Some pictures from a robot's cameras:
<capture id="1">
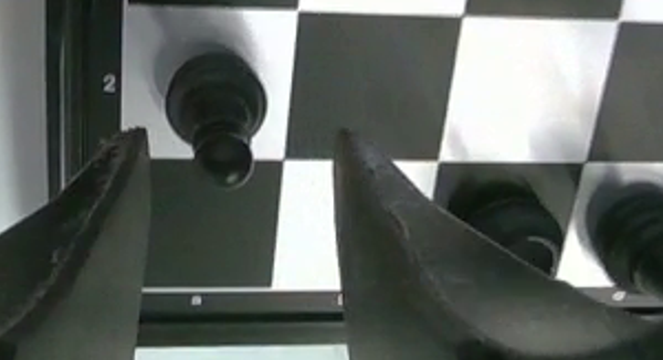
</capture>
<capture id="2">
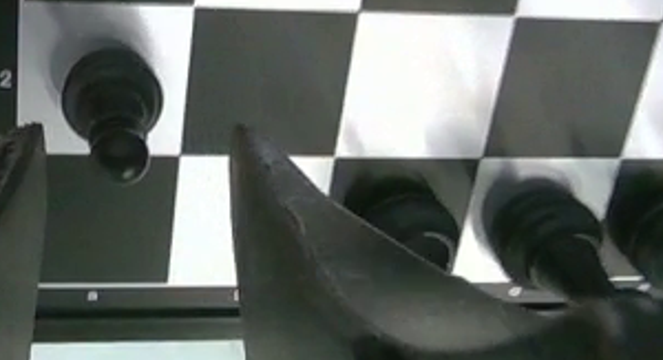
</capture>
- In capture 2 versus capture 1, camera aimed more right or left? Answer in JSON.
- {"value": "right"}
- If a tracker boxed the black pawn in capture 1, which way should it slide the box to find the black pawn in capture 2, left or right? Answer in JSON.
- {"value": "left"}
